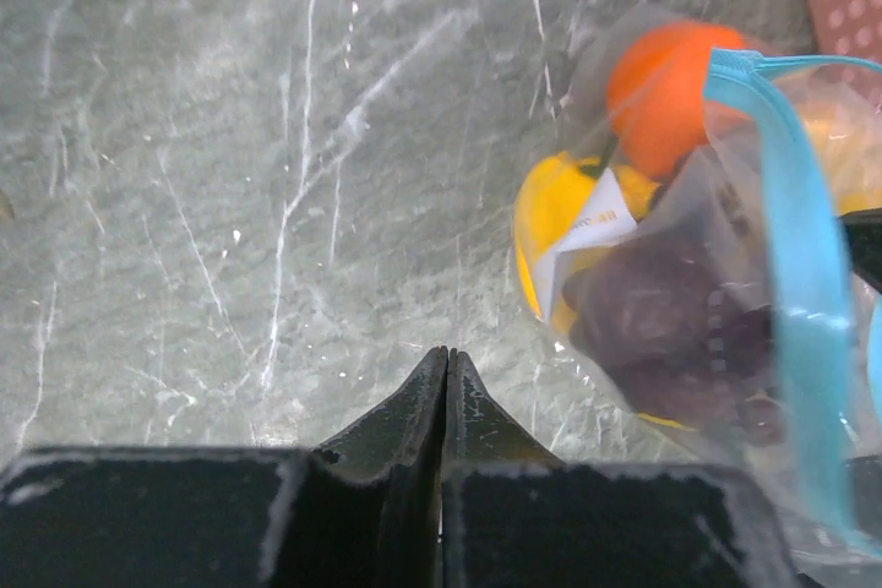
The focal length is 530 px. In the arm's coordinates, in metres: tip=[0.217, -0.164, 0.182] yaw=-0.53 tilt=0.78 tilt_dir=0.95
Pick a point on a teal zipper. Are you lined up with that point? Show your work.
Teal zipper: at (809, 250)
Where the gripper would land, going straight down: (436, 294)
Gap right in the picture ≈ 0.075 m
Gap up in the picture ≈ 0.031 m
Picture right, in the arm's axes = (cos(yaw), sin(yaw)) = (cos(-0.53), sin(-0.53)) = (0.863, -0.506)
Picture up, in the arm's axes = (-sin(yaw), cos(yaw)) = (0.506, 0.863)
Move = gap right × picture right + gap up × picture up = 0.075 × (0.863, -0.506) + 0.031 × (0.506, 0.863) = (0.080, -0.011) m
Target = tip + move = (0.217, -0.164) + (0.080, -0.011) = (0.297, -0.175) m
Length of the move = √(0.080² + (-0.011)²) = 0.081 m
Lined up (within 0.02 m)? 0.081 ≥ 0.02, so no
